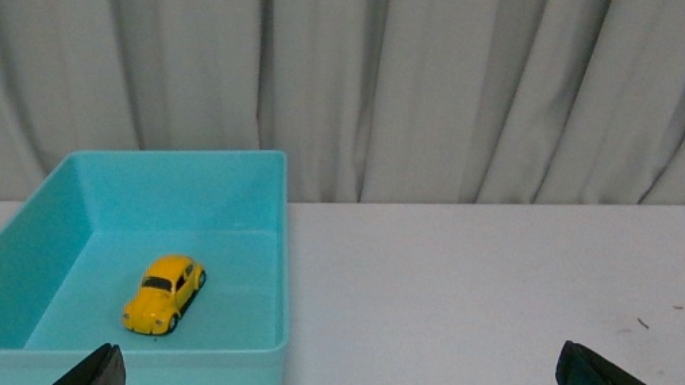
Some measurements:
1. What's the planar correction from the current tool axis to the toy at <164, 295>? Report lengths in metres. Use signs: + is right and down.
(-0.110, 0.203)
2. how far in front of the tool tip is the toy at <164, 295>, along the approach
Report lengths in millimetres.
293
